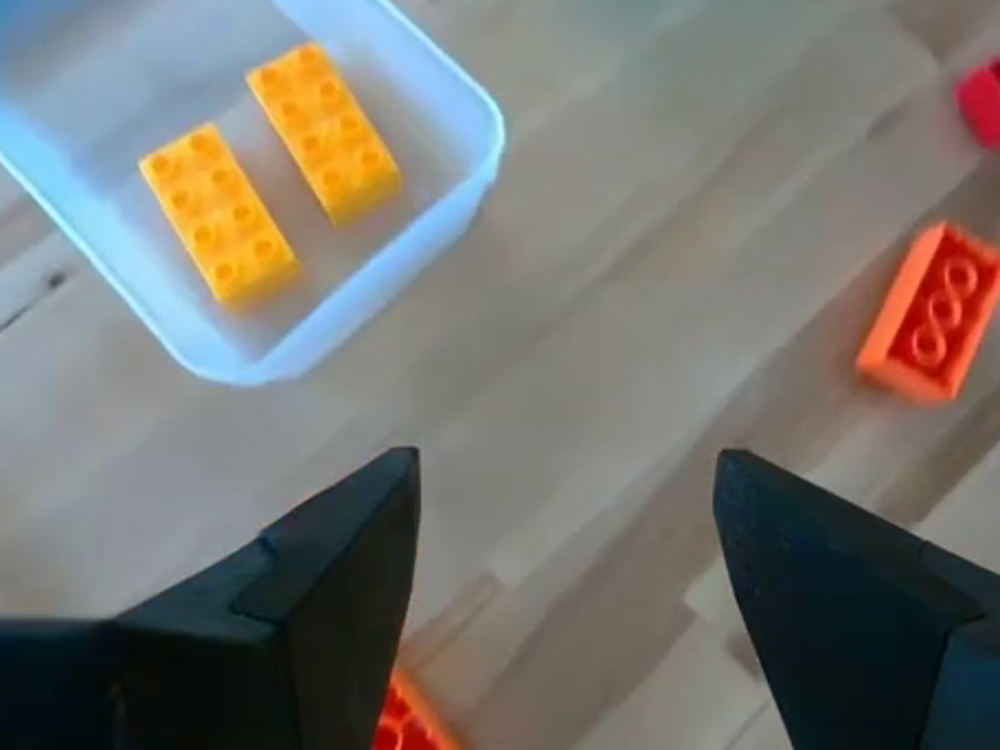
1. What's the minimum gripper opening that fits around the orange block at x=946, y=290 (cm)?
Around 3.7 cm, I'd say.
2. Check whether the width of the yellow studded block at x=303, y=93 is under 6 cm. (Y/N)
Y
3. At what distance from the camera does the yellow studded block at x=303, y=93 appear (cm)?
It's 27.2 cm away.
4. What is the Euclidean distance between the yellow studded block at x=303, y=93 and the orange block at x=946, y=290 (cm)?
Straight line: 26.4 cm.
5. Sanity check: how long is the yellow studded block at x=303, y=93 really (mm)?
That's around 67 mm.
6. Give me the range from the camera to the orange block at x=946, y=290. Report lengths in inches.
About 11.0 in.
